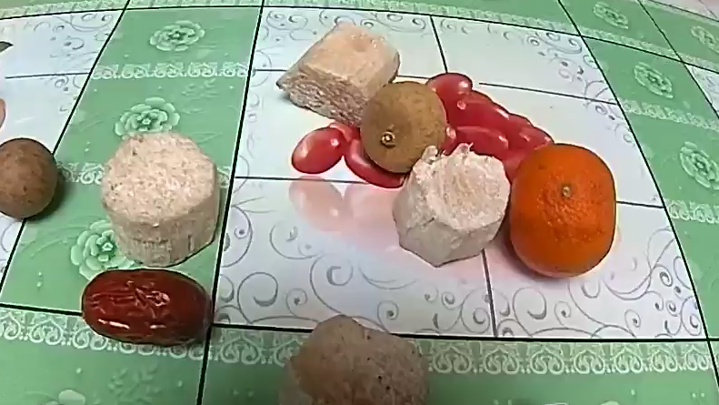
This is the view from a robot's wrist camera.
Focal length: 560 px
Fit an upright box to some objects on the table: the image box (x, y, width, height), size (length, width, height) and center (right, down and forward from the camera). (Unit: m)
- red date: [81, 268, 129, 78]; [0.027, 0.014, 0.016]; [-0.045, 0.025, 0.113] m
- beige yam chunk: [393, 145, 117, 121]; [0.026, 0.024, 0.019]; [0.023, 0.003, 0.139] m

